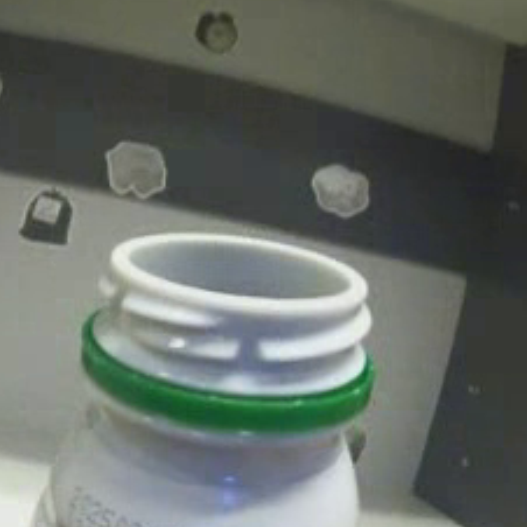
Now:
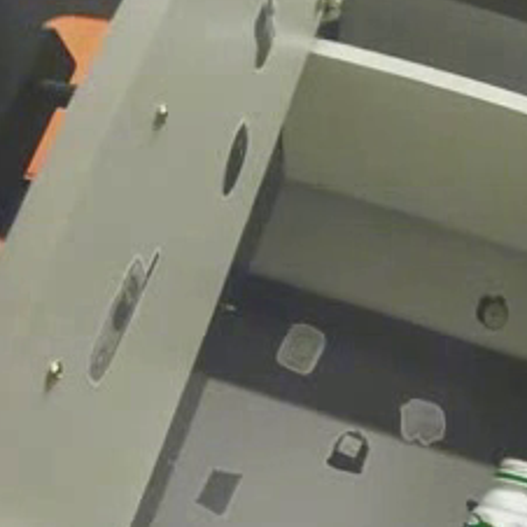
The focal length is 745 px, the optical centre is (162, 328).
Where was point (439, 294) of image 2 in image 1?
[145, 16]
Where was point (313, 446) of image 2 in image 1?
[2, 216]
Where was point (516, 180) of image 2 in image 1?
out of view
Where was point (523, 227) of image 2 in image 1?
out of view
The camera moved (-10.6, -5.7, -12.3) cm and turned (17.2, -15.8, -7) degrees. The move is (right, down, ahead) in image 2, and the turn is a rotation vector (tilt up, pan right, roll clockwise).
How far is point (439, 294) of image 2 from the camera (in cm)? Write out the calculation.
Match in image 1: (145, 16)
Lens distortion: too large to triangulate
Depth ≈ 68.9 cm
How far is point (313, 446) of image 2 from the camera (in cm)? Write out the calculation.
Match in image 1: (2, 216)
Lens distortion: too large to triangulate
Depth ≈ 67.6 cm
